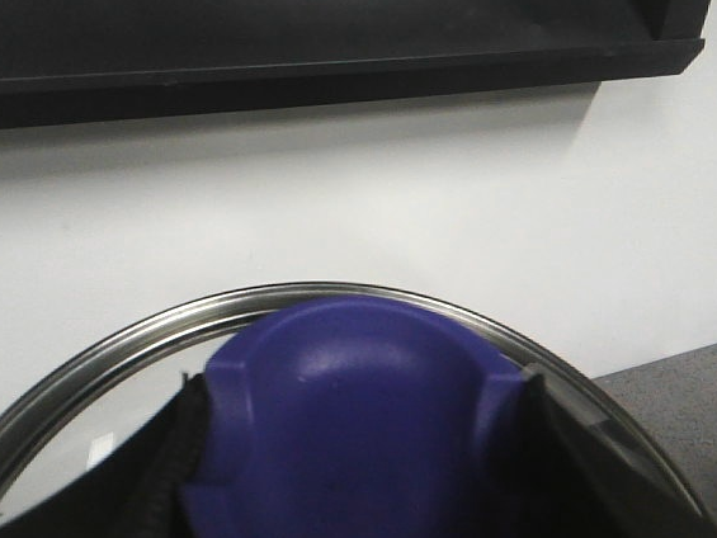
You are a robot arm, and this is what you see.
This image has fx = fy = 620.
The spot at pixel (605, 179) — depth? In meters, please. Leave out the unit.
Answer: 0.49
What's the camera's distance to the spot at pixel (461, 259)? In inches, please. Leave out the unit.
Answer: 19
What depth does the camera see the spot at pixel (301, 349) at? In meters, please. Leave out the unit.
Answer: 0.12
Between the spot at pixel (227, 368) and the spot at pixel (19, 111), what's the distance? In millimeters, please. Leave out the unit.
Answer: 210
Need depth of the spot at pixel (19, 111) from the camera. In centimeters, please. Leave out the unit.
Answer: 26
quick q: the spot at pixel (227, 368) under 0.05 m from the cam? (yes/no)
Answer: no
